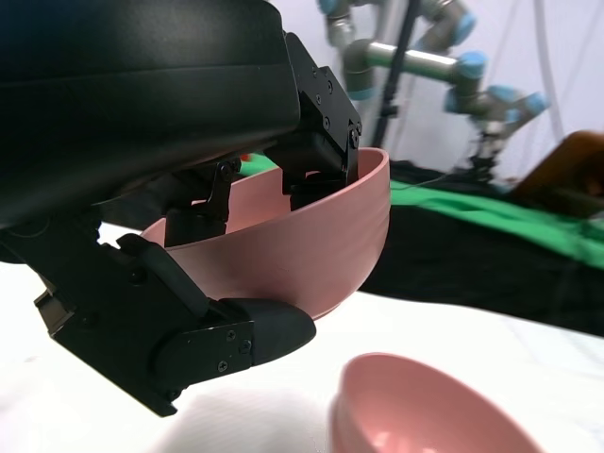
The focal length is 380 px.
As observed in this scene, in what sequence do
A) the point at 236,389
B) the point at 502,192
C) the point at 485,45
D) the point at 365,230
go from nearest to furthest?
the point at 365,230
the point at 236,389
the point at 502,192
the point at 485,45

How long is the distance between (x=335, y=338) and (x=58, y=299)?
0.337m

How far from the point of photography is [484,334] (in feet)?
1.521

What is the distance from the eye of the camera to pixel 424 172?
1308 mm

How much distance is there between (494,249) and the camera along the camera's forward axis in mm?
780

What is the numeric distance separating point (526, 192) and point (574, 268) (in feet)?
1.173

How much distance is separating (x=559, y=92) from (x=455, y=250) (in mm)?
1625

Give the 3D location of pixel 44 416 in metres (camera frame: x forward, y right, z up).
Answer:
(0.228, -0.162, -0.117)

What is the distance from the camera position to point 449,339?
43.3cm

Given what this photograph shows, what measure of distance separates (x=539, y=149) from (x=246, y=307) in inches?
76.95

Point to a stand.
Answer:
[444, 66]

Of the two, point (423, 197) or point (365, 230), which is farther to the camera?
point (423, 197)

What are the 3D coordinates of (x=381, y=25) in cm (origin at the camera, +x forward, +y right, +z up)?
(140.4, 28.2, 75.9)

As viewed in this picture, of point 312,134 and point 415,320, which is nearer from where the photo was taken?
point 312,134

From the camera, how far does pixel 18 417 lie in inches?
8.82

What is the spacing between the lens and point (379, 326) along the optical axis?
0.429 meters

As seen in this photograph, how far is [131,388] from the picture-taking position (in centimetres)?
8.0

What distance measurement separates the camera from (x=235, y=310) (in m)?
0.104
